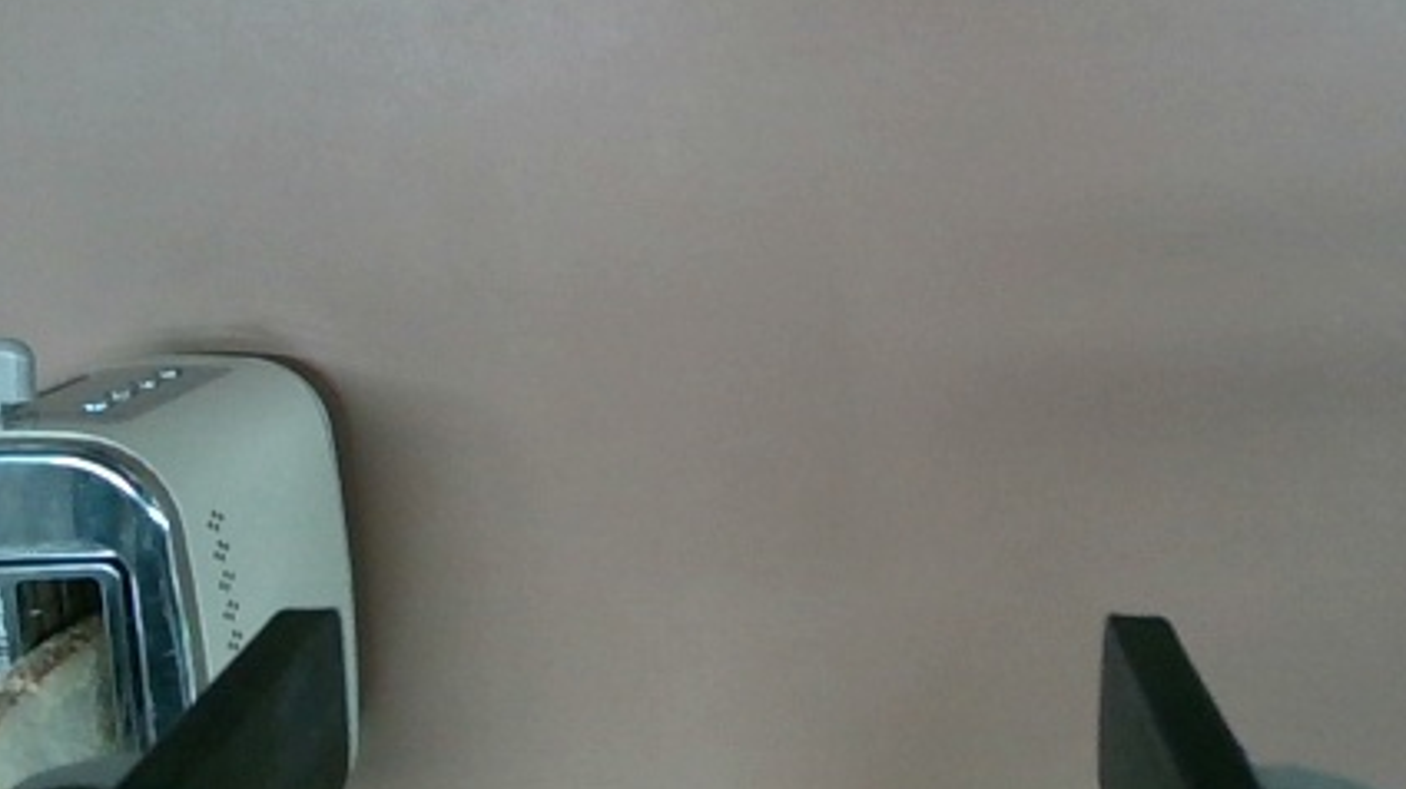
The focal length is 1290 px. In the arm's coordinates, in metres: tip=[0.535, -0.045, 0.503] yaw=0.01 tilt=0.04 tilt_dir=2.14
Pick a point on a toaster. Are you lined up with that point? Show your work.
Toaster: pixel (147, 508)
Going straight down, the gripper lands at: (805, 272)
Error right in the picture ≈ -0.261 m
Error up in the picture ≈ -0.073 m
Picture right, in the arm's axes = (cos(yaw), sin(yaw)) = (cos(0.01), sin(0.01)) = (1.000, 0.010)
Picture up, in the arm's axes = (-sin(yaw), cos(yaw)) = (-0.010, 1.000)
Move = error right · picture right + error up · picture up = -0.261 · (1.000, 0.010) + (-0.073) · (-0.010, 1.000) = (-0.260, -0.076) m
Goal = tip + move = (0.535, -0.045) + (-0.260, -0.076) = (0.275, -0.121) m
Distance to move = √((-0.260)² + (-0.076)²) = 0.271 m
Lined up (within 0.02 m)? 0.271 ≥ 0.02, so no
